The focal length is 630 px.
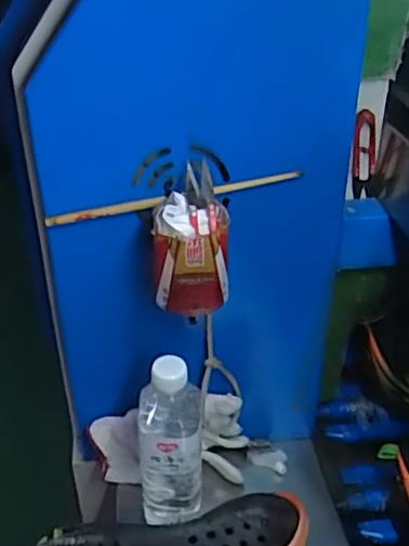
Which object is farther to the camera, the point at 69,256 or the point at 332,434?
the point at 332,434

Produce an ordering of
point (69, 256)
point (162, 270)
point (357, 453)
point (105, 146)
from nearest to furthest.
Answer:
point (162, 270) → point (69, 256) → point (357, 453) → point (105, 146)

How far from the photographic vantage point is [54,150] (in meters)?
1.035

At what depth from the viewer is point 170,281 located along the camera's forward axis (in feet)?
1.756

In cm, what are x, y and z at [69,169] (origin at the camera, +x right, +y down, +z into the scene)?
(-22.7, -17.4, 104.6)

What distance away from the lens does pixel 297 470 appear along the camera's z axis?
2.513 ft

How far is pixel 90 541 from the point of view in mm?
626

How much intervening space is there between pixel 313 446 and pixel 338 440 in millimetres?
47

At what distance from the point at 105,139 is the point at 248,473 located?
557 millimetres

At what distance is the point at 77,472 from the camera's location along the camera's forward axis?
75.5 cm

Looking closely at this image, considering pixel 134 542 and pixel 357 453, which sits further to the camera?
pixel 357 453

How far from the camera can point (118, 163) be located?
3.282 feet

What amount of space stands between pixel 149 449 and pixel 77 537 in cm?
13.1

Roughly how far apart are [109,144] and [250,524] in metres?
0.611

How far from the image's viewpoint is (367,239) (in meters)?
0.617

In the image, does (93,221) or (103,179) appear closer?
(93,221)

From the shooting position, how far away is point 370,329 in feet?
2.559

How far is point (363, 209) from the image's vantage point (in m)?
0.618

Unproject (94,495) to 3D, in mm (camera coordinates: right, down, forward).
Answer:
(-133, 269, 763)

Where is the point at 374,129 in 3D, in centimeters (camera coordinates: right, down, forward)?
(16.1, -13.5, 59.1)

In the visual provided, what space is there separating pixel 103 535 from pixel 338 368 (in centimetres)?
34.3

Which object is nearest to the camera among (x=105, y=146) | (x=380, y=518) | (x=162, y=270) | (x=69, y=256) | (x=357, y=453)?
(x=162, y=270)

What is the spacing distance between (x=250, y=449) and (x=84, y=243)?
0.322 m
